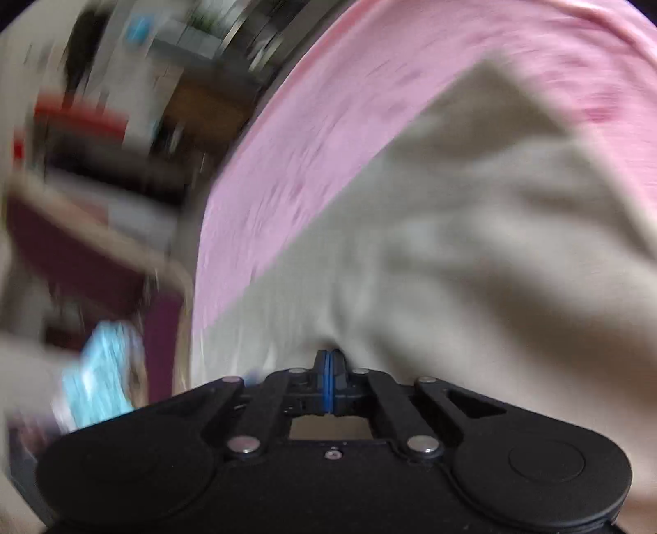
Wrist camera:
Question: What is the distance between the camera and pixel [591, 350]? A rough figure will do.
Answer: 7 cm.

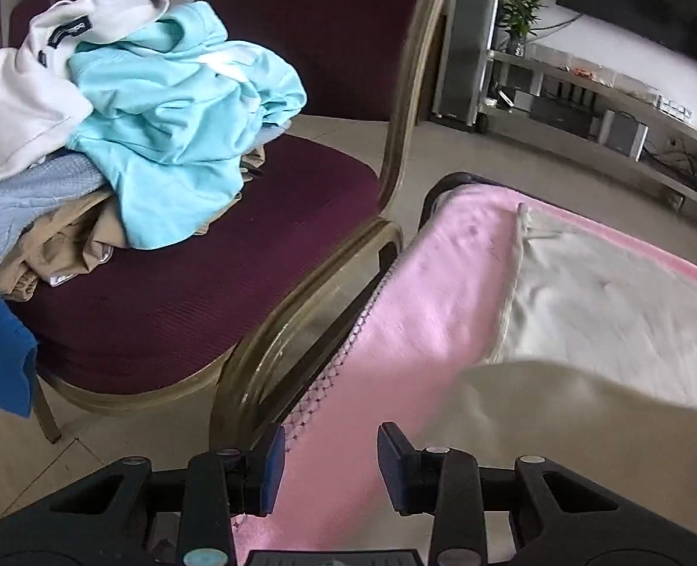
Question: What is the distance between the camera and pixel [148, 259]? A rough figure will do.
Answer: 26 cm.

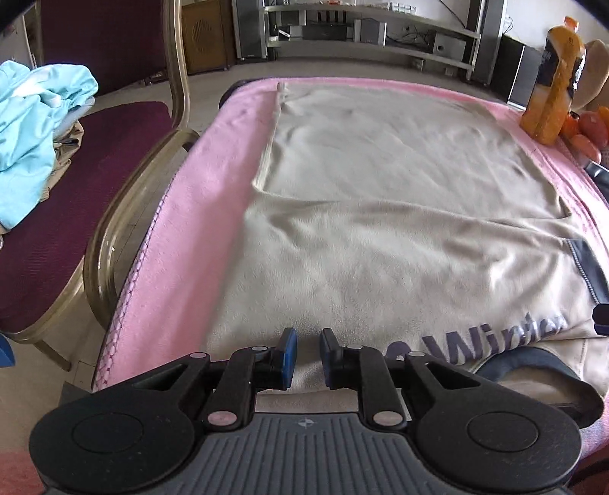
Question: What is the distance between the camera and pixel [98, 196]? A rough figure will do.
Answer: 21 cm.

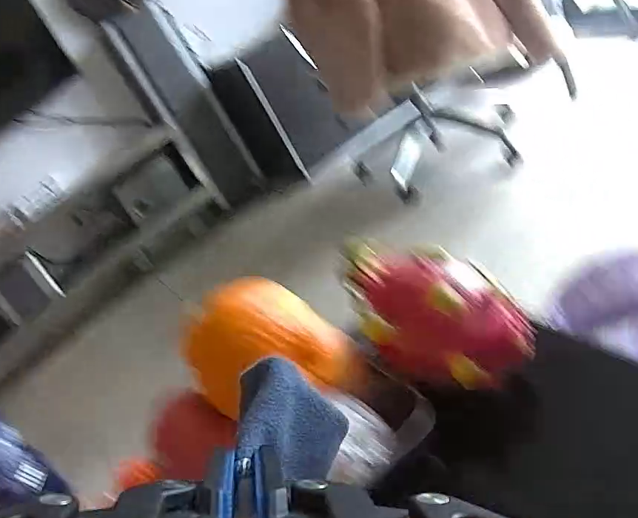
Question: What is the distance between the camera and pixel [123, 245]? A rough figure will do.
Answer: 208 cm.

